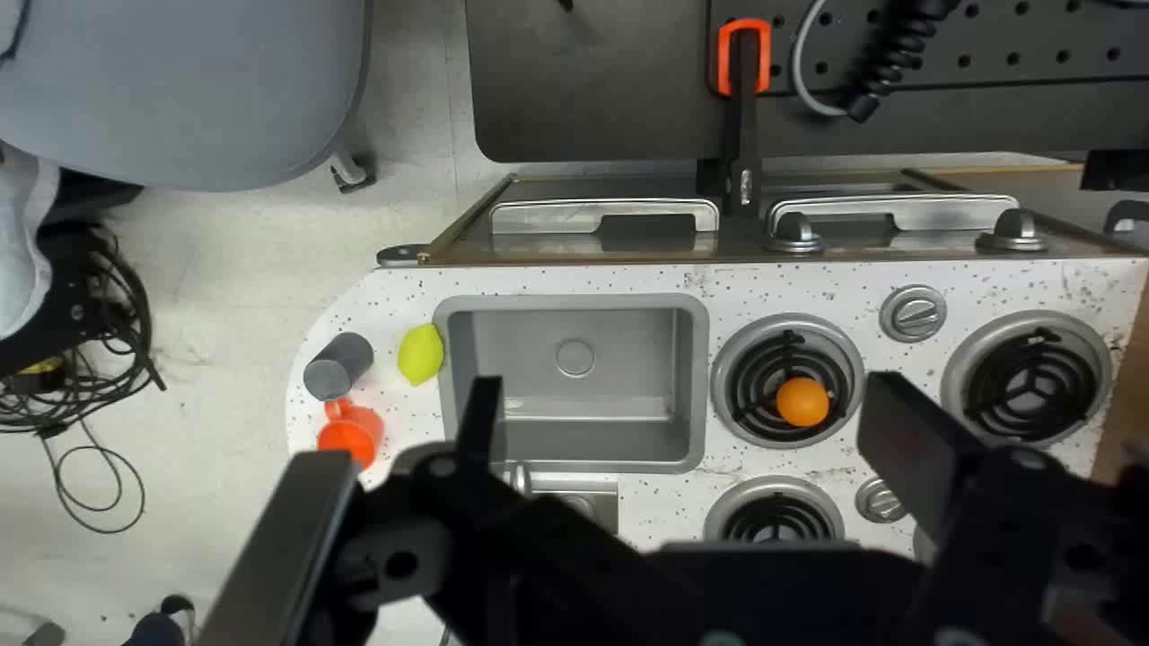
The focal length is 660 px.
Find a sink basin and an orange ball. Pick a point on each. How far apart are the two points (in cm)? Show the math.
Sink basin: at (697, 385), depth ~ 60.9 cm
Orange ball: at (802, 402), depth ~ 58.5 cm
Difference in the image plane ~ 9.0 cm
Depth difference = 60.9 - 58.5 = 2.4 cm
Total distance = sqrt(difference in the image plane**2 + depth difference**2) = sqrt(9.0**2 + 2.4**2) = 9.3 cm
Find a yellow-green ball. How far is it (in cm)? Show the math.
Pixel: (421, 354)
Edges: (411, 329), (429, 380)
Apparent size = sqrt((429 - 411)**2 + (380 - 329)**2) = 54 px
Physical size ~ 4.8 cm
Distance from the camera = focal length * physical size / apparent size = 660 * 4.8 / 54 = 58.7 cm
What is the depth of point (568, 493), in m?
0.660
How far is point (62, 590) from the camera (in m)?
1.562
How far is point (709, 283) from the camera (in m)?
0.574
